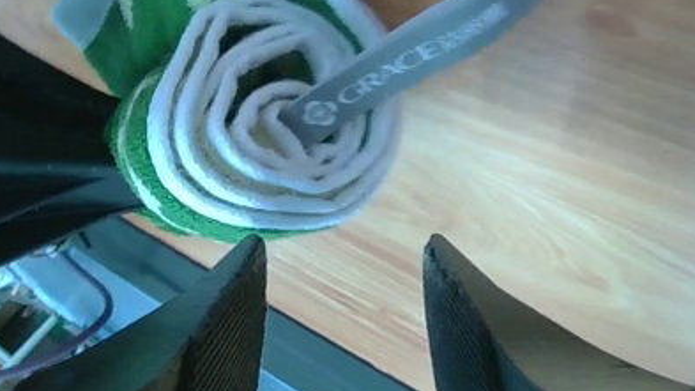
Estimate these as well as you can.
How far is the grey label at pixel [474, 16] from me, looking through this camera? Round it.

13 cm

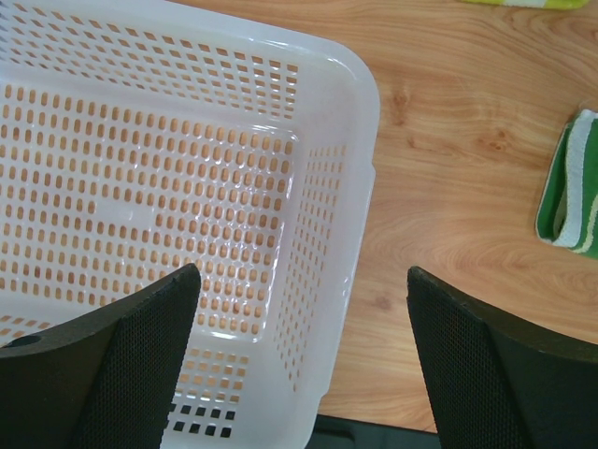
How far is the green towel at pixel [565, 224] from me, looking through this camera? Round it.

29 cm

